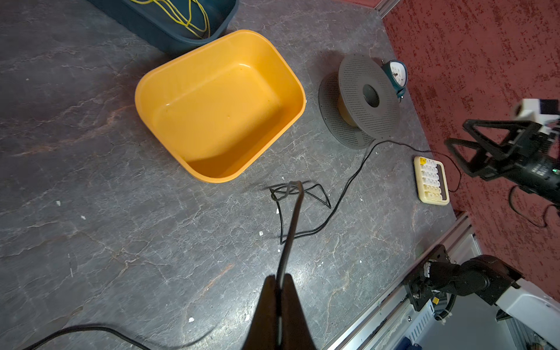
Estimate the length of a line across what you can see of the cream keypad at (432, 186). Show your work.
Physical size ~ 12.6 cm
Opposite edges: (428, 158), (435, 204)
Apparent size = sqrt((435 - 428)**2 + (204 - 158)**2) = 47 px
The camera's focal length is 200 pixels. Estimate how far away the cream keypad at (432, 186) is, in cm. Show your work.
Depth = focal length * physical size / apparent size = 200 * 12.6 / 47 = 53.6 cm
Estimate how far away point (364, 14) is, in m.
0.638
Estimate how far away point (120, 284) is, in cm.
24.3
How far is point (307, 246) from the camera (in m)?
0.370
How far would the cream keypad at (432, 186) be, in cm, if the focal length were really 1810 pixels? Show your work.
Depth = focal length * physical size / apparent size = 1810 * 12.6 / 47 = 485.2 cm
